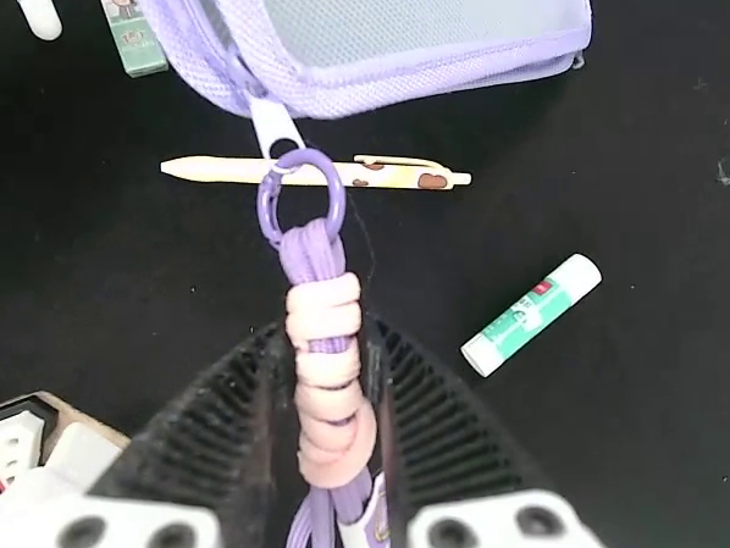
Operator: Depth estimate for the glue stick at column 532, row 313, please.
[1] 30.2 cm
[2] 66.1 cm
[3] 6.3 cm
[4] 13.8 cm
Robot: [1]
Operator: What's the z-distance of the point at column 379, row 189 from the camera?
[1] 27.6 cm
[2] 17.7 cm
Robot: [1]
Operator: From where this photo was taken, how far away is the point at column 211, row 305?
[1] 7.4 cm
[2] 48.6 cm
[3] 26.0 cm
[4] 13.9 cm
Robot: [3]
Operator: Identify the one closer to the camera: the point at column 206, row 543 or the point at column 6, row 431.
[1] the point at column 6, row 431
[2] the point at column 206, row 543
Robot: [2]
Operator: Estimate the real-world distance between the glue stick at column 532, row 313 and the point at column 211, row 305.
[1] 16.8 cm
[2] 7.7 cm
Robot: [1]
